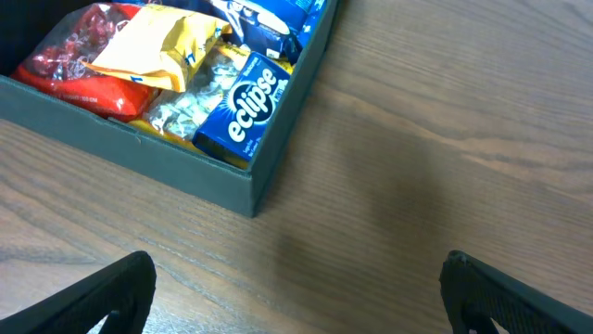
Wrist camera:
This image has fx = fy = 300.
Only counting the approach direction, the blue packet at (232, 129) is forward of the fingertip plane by 93 mm.
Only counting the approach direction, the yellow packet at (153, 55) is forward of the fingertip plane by 109 mm.
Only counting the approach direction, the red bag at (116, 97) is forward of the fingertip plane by 113 mm.
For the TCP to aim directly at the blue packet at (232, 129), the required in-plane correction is 36 mm to the left and 19 mm up.
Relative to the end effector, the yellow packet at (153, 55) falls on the left.
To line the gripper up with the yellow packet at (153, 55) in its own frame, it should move 81 mm to the left and 58 mm up.
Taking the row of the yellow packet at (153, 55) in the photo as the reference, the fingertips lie below it.
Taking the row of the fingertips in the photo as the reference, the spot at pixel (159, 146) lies above it.
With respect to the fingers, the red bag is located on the left.
